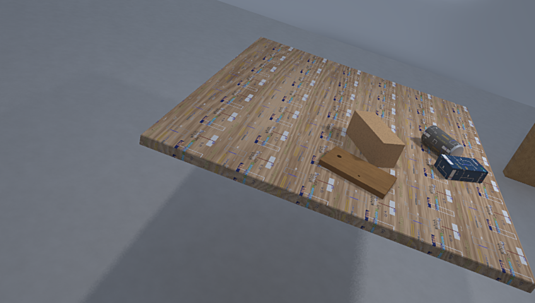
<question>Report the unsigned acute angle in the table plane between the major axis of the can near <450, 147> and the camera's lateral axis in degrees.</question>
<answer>64 deg.</answer>
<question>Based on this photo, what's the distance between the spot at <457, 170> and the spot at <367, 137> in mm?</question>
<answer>272 mm.</answer>
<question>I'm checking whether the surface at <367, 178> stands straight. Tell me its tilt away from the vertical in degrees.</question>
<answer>90 deg.</answer>
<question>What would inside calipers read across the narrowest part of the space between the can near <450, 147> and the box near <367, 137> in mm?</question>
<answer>190 mm.</answer>
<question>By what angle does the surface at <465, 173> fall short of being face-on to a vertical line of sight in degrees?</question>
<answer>89 deg.</answer>
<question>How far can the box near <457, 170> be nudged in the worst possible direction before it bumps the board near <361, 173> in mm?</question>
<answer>193 mm.</answer>
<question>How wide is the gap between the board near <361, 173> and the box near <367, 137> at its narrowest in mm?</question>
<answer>18 mm.</answer>
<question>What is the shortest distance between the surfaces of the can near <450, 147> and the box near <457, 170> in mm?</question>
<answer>17 mm.</answer>
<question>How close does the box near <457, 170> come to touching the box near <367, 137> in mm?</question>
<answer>158 mm.</answer>
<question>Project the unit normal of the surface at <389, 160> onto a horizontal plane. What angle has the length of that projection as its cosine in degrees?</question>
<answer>0 deg.</answer>
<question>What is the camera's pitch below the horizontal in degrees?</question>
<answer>31 deg.</answer>
